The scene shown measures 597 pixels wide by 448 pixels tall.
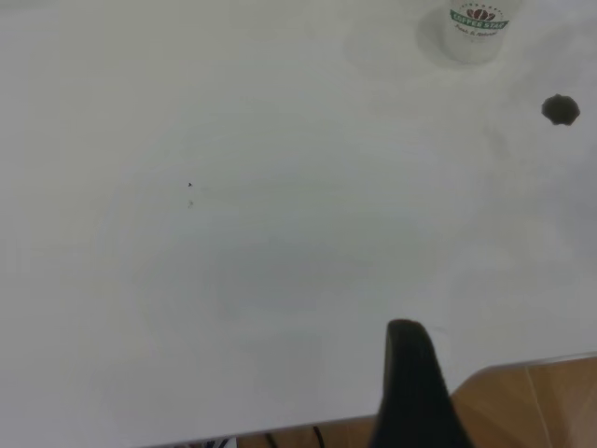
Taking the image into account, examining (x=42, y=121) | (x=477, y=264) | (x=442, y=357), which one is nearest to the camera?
(x=442, y=357)

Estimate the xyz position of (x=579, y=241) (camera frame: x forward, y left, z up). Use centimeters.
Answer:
(51.5, -24.5, -0.9)

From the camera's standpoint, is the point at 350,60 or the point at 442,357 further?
the point at 350,60

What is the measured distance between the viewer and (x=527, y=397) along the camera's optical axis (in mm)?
1242

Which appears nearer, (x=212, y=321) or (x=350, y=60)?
(x=212, y=321)

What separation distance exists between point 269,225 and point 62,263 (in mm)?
191

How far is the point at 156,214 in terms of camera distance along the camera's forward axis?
54.2 centimetres

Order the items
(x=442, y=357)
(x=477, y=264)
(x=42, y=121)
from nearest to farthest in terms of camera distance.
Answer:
(x=442, y=357) → (x=477, y=264) → (x=42, y=121)

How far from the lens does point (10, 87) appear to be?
0.615 m

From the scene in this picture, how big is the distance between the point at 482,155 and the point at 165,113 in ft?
1.056

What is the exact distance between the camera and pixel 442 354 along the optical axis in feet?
1.561

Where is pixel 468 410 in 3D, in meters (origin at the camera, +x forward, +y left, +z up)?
(1.237, -0.352, -0.386)

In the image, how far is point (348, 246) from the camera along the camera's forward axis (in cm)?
52.1

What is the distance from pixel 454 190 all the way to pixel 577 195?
11.1 cm

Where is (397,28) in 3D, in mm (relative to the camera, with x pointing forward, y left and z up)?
(632, -102, 223)

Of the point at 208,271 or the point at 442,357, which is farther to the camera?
the point at 208,271

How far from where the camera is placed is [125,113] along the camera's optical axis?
1.950 ft

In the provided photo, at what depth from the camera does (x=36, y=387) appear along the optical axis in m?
0.476

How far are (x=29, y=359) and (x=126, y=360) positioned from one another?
8.2 cm

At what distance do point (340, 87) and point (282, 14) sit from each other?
0.401 feet

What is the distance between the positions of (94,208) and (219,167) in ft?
0.407

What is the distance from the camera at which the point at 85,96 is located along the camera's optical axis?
0.606 m

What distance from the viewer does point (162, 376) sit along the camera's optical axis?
0.477 metres
